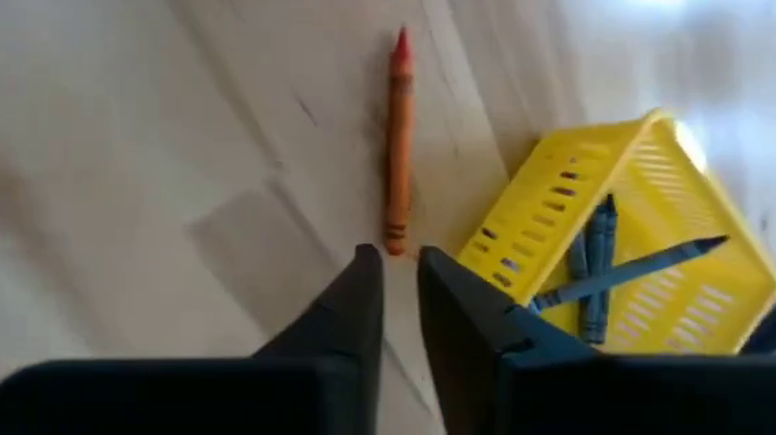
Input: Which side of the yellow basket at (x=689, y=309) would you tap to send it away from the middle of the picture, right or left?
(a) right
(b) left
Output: b
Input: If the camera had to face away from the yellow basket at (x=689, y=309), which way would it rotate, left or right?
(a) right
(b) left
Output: b
